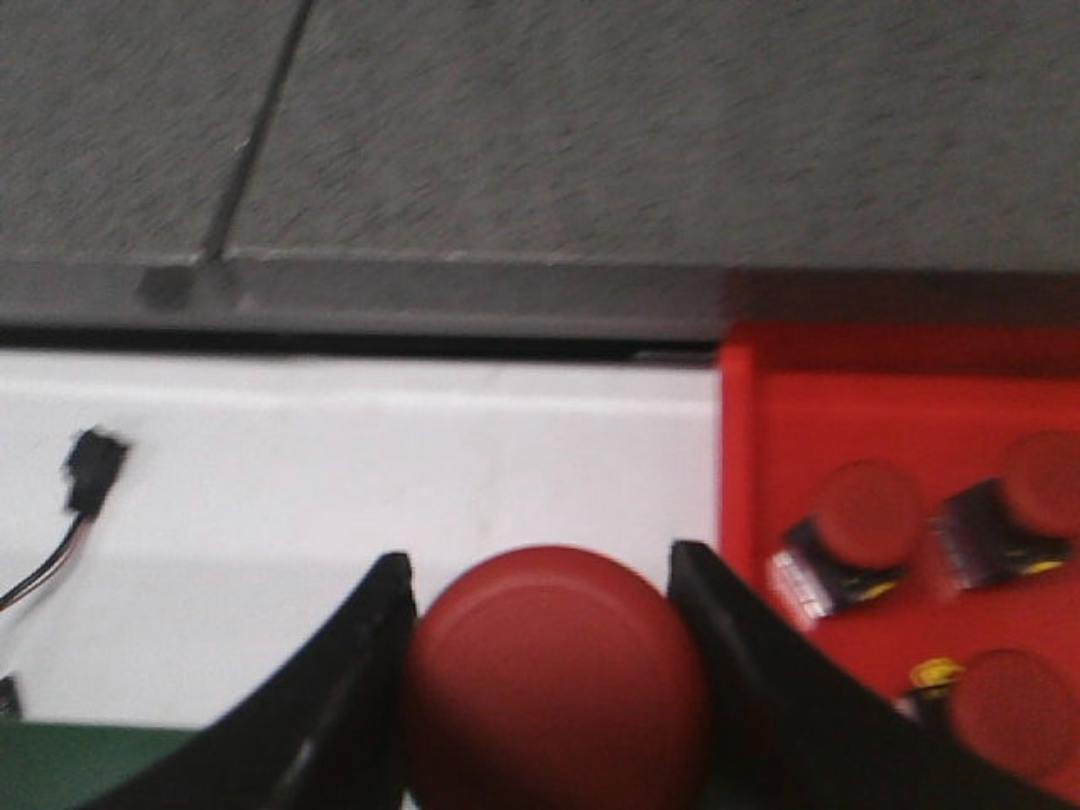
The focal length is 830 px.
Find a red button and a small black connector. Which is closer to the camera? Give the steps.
Red button: at (557, 696), depth ≈ 8.9 cm
Small black connector: at (95, 459), depth ≈ 39.4 cm
Depths: 8.9 < 39.4
Closer to the camera: red button
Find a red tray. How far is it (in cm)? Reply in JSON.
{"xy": [932, 400], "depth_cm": 38.1}
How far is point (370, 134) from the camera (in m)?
0.366
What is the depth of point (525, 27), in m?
0.389
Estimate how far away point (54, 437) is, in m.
0.417
